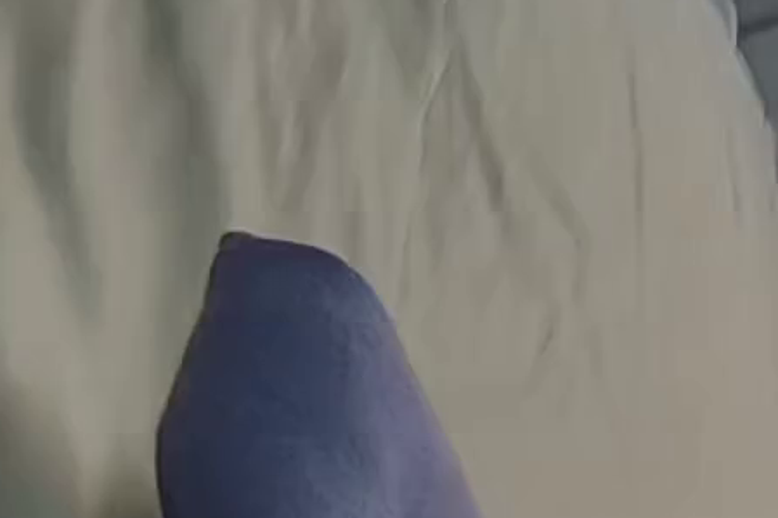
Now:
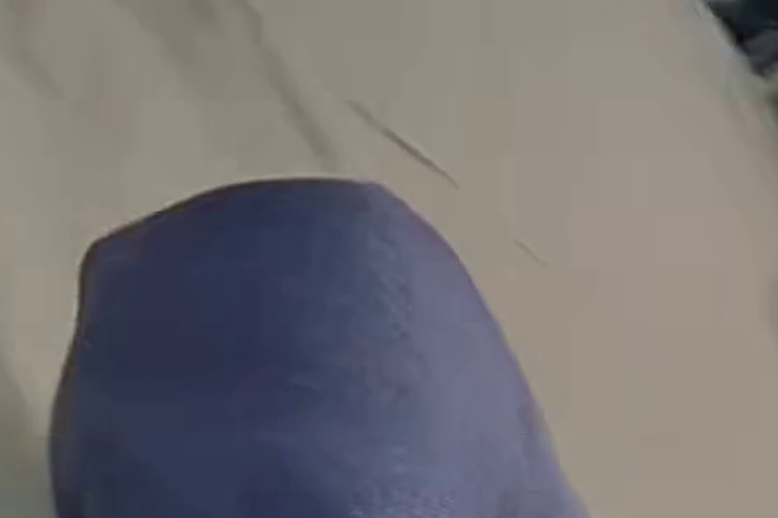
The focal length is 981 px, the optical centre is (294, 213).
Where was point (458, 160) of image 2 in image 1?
[596, 231]
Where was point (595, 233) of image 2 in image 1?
[688, 341]
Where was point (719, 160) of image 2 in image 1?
out of view
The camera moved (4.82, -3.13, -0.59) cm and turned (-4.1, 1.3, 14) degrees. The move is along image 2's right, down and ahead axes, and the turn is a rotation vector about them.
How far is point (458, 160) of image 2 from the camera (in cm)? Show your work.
In image 1: (596, 231)
Lens distortion: too large to triangulate
Estimated depth ~ 44.3 cm
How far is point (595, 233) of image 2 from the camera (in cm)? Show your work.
In image 1: (688, 341)
Lens distortion: too large to triangulate
Estimated depth ~ 54.2 cm
